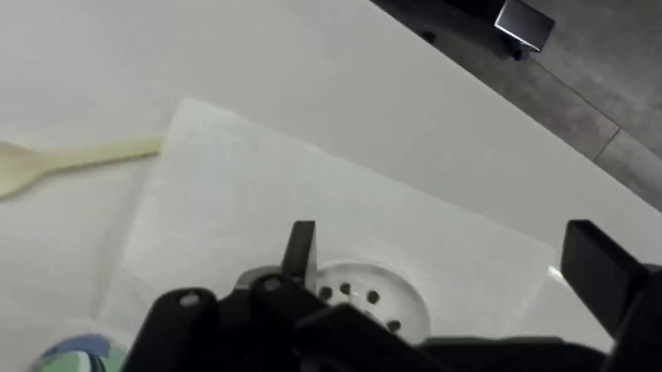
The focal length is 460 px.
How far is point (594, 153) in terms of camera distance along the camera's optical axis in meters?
1.145

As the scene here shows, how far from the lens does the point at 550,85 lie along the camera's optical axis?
109.6 centimetres

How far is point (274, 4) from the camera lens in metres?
0.277

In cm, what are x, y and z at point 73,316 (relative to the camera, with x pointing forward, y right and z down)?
(33.1, -17.7, 9.0)

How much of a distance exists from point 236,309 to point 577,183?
280 mm

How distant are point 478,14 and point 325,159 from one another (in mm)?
852

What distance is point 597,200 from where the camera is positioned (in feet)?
1.042

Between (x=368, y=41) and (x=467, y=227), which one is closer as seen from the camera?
(x=368, y=41)

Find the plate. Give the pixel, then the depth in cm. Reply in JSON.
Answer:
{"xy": [411, 300], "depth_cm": 33.0}

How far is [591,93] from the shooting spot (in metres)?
1.103

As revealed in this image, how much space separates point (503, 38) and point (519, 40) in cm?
5.1

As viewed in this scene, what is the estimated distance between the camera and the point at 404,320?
336 millimetres

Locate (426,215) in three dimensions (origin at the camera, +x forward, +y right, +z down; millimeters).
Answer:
(318, 66, 21)

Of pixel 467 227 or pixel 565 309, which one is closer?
pixel 467 227

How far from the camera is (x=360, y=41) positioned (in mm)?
284

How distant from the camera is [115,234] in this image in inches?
12.40

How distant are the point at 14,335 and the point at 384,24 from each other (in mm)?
328

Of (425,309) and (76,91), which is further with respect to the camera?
(425,309)
